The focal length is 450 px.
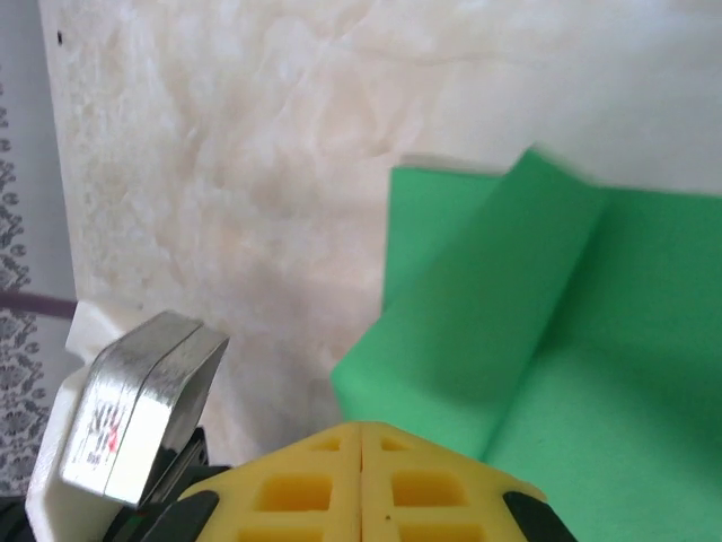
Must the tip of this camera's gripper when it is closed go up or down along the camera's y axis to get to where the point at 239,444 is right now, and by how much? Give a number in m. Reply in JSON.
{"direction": "down", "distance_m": 0.056}

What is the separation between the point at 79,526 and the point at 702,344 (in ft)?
0.575

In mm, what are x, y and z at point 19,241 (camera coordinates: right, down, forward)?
(-395, -40, 507)

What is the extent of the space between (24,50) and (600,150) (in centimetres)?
59.8

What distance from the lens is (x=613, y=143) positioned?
94 mm

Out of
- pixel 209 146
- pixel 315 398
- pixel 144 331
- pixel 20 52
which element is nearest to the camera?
pixel 144 331

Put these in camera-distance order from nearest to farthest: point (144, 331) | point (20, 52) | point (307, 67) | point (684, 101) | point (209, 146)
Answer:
point (684, 101) → point (144, 331) → point (307, 67) → point (209, 146) → point (20, 52)

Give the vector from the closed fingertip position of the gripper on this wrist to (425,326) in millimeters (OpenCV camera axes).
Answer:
(17, -21, 30)

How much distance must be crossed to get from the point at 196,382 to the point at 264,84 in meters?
0.123

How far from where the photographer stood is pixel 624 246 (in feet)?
0.313

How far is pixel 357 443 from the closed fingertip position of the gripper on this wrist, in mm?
16

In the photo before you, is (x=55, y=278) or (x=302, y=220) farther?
(x=55, y=278)

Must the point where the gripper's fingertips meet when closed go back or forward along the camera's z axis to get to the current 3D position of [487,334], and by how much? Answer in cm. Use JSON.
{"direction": "forward", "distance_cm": 1.9}

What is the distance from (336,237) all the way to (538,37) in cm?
8.7

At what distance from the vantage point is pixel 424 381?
124mm

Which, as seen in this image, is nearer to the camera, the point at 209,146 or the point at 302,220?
the point at 302,220

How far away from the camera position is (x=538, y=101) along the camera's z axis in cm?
10.4

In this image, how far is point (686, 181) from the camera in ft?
0.283

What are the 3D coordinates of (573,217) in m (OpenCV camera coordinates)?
(0.047, -0.013, 0.098)

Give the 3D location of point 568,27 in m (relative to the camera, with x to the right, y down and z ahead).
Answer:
(0.046, -0.055, 0.098)

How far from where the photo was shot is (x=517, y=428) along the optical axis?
117 millimetres

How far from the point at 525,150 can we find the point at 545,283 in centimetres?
3.3

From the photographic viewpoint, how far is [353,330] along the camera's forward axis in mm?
160

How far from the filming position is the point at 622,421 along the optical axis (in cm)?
10.0

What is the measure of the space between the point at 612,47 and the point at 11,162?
60.3cm

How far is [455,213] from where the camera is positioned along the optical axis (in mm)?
124

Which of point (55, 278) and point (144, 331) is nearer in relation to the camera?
point (144, 331)
